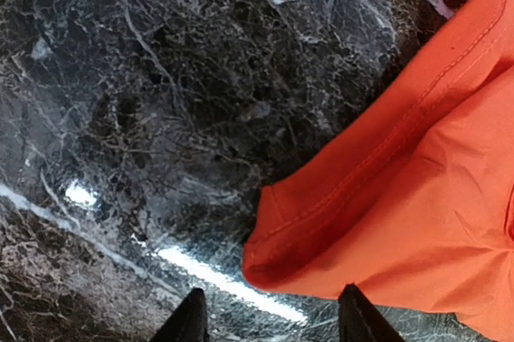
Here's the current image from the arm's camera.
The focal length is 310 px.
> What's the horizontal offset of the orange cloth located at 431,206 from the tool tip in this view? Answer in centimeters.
Right 6.6 centimeters
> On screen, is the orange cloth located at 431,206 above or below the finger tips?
Above
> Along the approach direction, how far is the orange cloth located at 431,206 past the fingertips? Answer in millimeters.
31 millimeters
